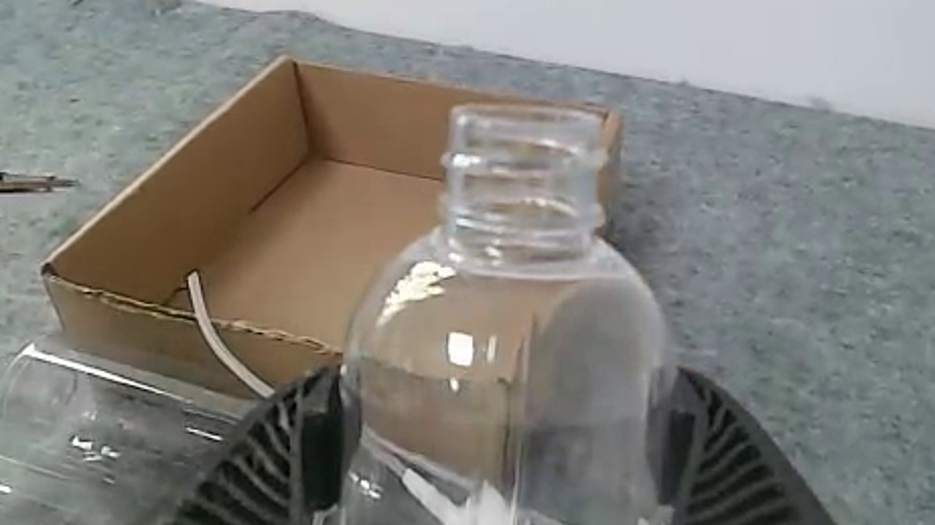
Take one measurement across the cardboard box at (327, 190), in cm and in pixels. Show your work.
Real size ~ 16.9 cm
Opposite edges: (130, 363), (445, 88)
Size in pixels = sqrt((445 - 130)**2 + (363 - 88)**2) = 418 px
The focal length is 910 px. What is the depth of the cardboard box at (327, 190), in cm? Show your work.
Depth = focal length * real size / size in pixels = 910 * 16.9 / 418 = 36.8 cm
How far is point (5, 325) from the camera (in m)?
0.337
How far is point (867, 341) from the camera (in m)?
0.335
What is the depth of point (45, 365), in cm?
32.0
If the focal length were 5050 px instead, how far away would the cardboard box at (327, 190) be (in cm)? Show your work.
Depth = focal length * real size / size in pixels = 5050 * 16.9 / 418 = 204.2 cm
